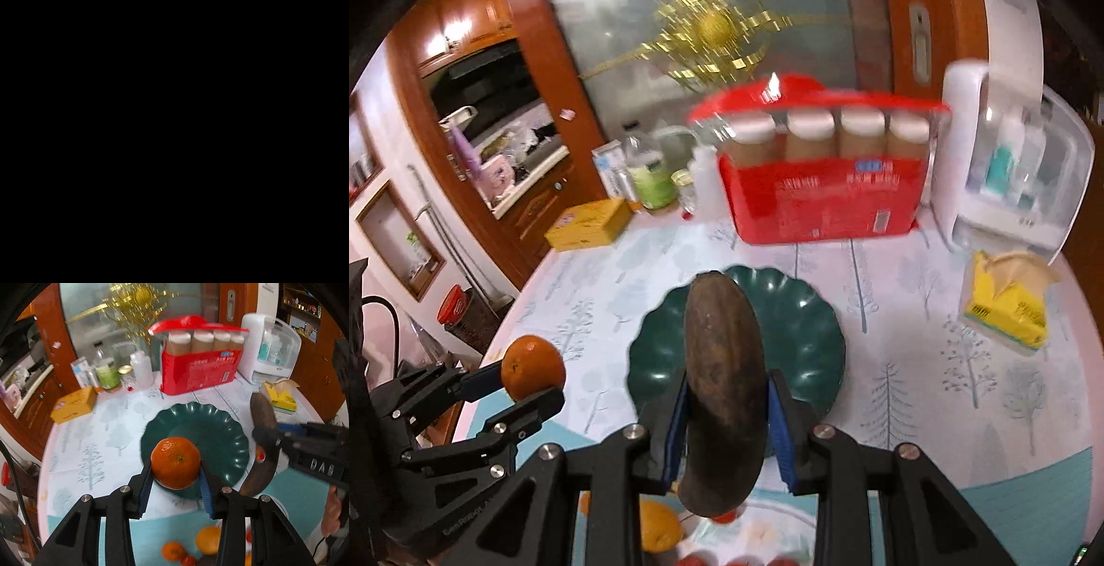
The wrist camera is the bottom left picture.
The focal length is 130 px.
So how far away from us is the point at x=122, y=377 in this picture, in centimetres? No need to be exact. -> 43 cm.
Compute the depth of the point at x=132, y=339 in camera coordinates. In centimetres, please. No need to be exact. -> 43 cm.
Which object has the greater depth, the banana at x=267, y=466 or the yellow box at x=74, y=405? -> The yellow box.
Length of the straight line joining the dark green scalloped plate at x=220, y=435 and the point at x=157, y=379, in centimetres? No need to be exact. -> 32 cm.
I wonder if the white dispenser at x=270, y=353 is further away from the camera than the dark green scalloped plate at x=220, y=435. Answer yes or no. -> Yes.
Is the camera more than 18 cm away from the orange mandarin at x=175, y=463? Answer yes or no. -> No.
